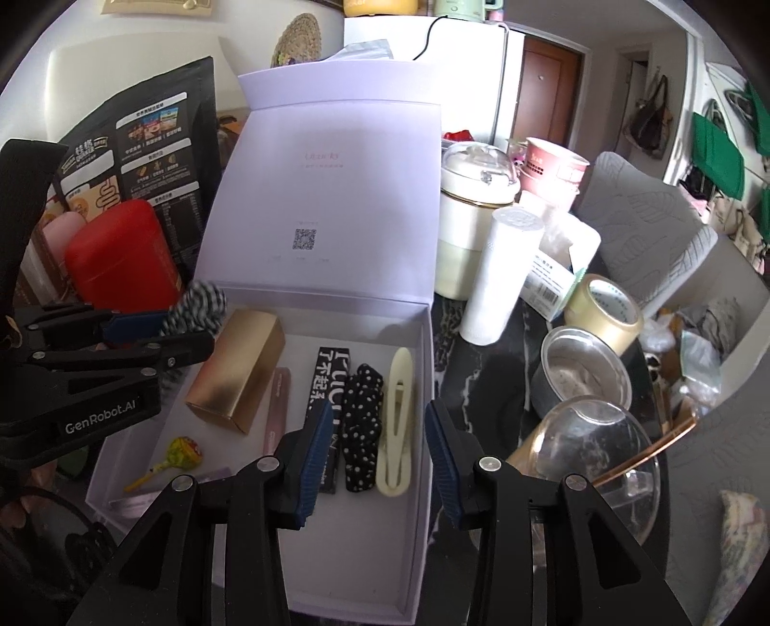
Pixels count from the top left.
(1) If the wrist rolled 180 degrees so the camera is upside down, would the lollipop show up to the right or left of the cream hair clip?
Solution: right
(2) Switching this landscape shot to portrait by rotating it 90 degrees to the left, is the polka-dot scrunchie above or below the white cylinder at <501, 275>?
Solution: below
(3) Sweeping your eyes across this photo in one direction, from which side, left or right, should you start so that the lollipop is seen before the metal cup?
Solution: left
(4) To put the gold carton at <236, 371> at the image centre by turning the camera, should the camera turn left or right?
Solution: left
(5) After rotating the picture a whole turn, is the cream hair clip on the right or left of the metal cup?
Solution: left
